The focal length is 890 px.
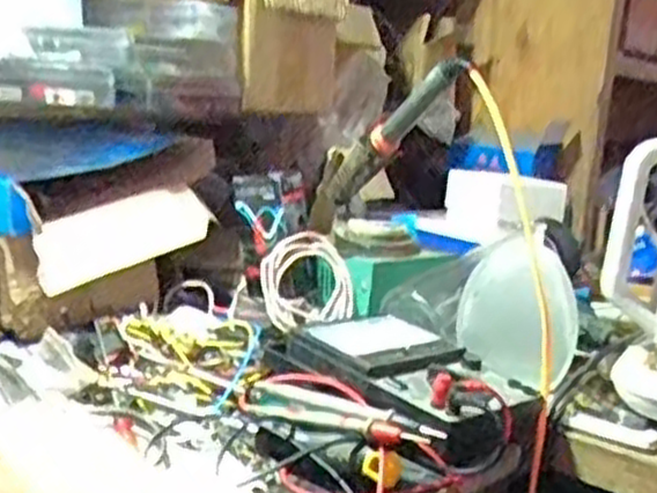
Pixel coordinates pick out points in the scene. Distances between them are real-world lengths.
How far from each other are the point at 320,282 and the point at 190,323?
160mm

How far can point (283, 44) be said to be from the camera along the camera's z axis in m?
0.84

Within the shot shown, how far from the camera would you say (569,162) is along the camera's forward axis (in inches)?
46.42

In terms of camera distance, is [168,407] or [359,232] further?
[359,232]

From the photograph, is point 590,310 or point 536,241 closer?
point 536,241

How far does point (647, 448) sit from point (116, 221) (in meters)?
0.44

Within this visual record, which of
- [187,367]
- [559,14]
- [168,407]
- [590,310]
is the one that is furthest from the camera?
[559,14]

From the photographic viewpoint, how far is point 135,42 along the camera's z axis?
2.380ft

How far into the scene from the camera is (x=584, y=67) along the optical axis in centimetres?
114.9

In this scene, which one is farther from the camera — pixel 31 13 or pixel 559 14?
pixel 559 14

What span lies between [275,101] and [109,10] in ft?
0.56

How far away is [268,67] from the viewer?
0.83m

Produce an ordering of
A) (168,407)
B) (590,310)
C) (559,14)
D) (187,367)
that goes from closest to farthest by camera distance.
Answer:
(168,407), (187,367), (590,310), (559,14)

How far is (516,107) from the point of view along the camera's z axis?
3.951 feet

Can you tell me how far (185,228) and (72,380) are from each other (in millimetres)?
182

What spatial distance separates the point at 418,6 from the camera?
111.5 cm

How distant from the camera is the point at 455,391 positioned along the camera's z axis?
1.866ft

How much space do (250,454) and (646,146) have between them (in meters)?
0.37

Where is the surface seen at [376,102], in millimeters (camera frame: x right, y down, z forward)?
(53, -160, 991)

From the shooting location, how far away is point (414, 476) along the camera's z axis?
571mm

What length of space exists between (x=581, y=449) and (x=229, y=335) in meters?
0.29

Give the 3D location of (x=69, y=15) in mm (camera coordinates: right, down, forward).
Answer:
(-211, -189, 737)

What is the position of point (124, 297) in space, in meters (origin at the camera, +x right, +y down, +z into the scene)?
(-0.174, 0.044, 0.767)
